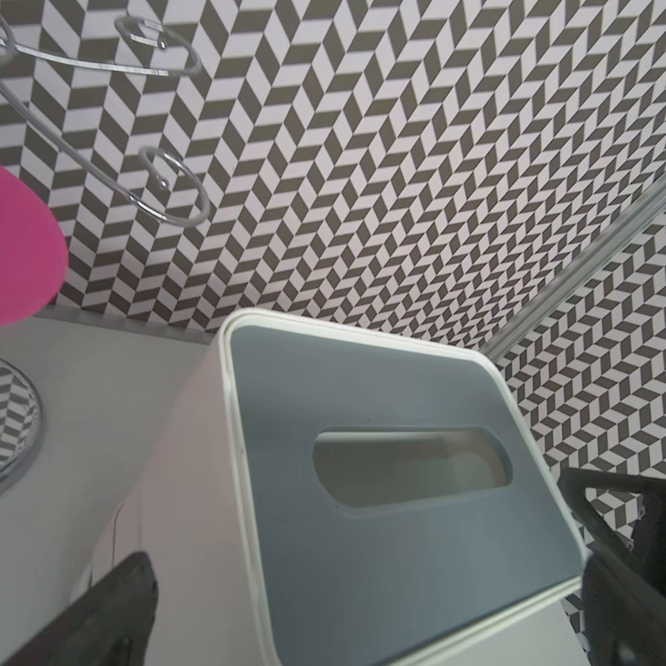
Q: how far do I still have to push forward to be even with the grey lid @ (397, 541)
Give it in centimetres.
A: about 4.5 cm
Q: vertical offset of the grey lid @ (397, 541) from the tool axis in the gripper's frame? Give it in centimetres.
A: 5.4 cm down
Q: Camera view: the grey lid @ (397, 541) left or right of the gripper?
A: right
